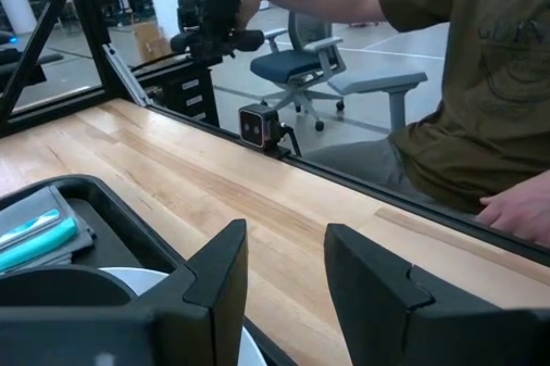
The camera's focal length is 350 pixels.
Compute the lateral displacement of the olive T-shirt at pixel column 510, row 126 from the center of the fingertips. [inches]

right by 11.2 inches

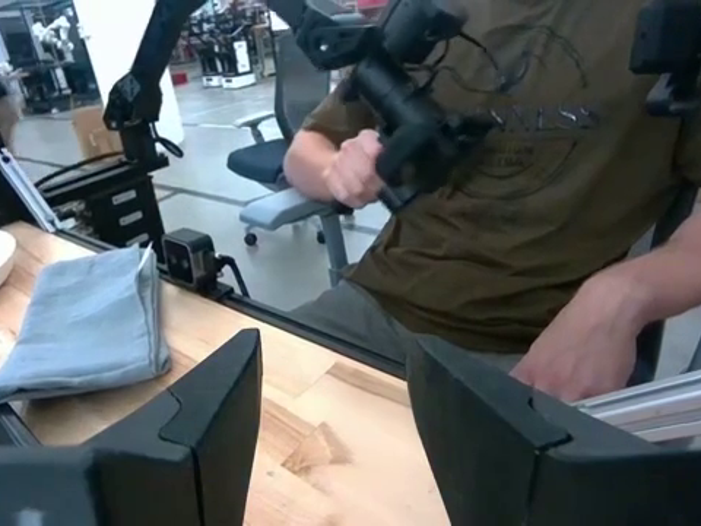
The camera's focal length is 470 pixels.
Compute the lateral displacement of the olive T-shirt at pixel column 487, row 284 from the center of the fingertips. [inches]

right by 7.6 inches

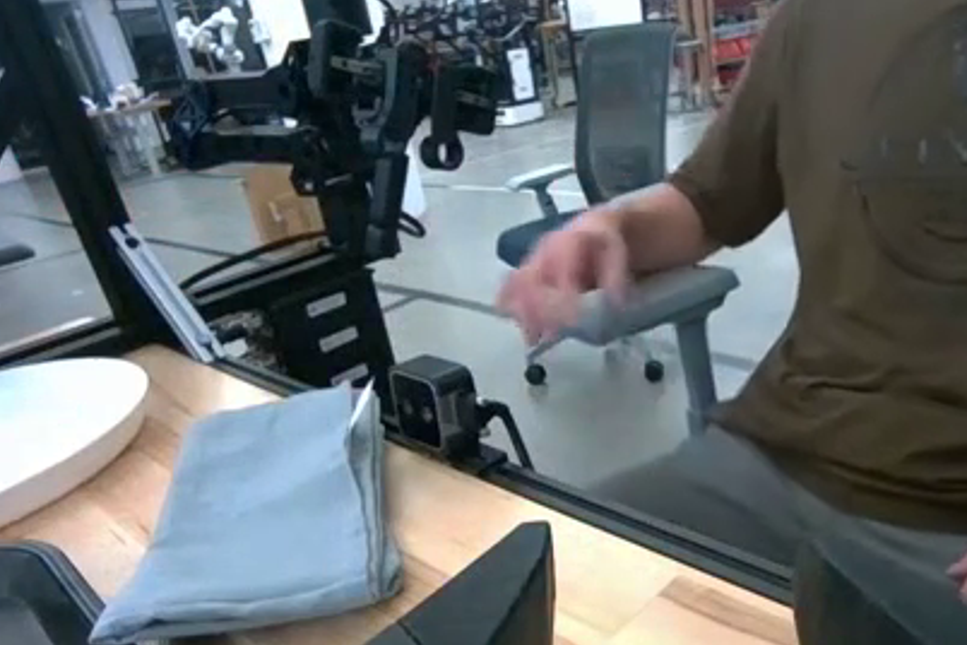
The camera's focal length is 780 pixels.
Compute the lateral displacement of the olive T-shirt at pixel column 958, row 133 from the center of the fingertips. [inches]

right by 7.4 inches

